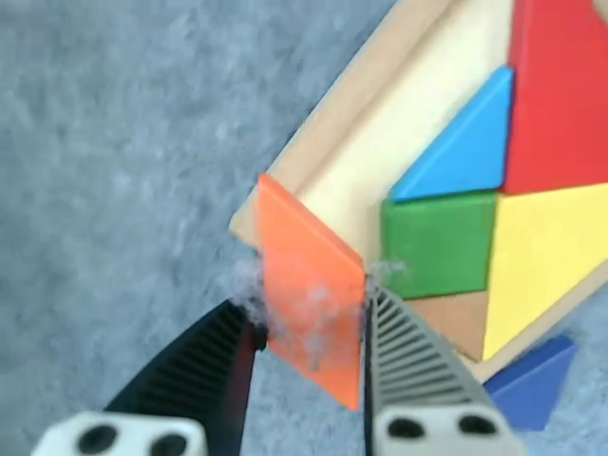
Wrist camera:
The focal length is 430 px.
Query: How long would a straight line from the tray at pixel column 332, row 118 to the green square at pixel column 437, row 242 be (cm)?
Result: 5.3 cm.
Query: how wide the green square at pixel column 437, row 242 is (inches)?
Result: 1.4 in.
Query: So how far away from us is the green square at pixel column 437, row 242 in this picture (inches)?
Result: 5.5 in.
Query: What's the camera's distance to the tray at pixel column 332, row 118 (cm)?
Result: 12.2 cm.
